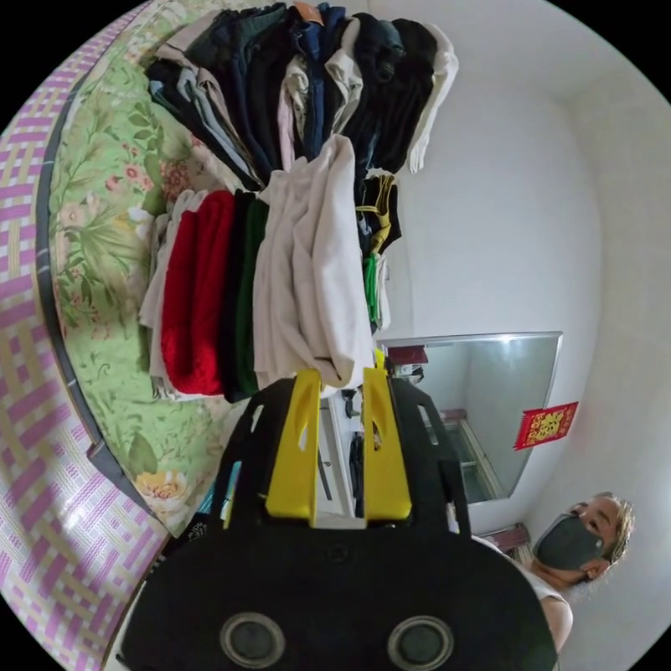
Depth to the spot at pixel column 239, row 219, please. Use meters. 0.25 metres.
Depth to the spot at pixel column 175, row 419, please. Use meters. 0.24 metres.
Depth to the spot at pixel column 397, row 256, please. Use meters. 1.53 metres.
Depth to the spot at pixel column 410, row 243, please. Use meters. 1.49 metres.
